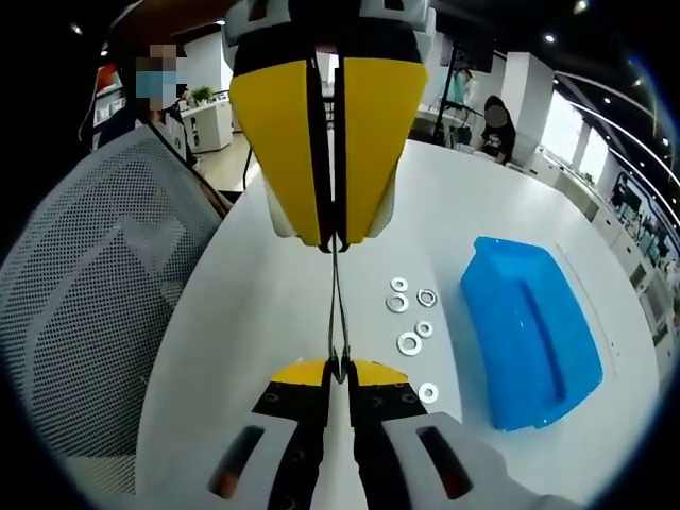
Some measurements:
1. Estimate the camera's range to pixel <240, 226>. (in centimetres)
24.2 centimetres.
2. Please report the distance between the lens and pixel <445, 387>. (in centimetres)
13.3 centimetres.
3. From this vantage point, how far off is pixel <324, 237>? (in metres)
0.054 metres.
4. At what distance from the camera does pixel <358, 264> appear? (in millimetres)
214 millimetres.
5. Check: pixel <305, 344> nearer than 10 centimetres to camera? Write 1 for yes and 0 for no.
0
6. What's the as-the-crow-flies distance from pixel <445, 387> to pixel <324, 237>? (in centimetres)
14.9 centimetres.
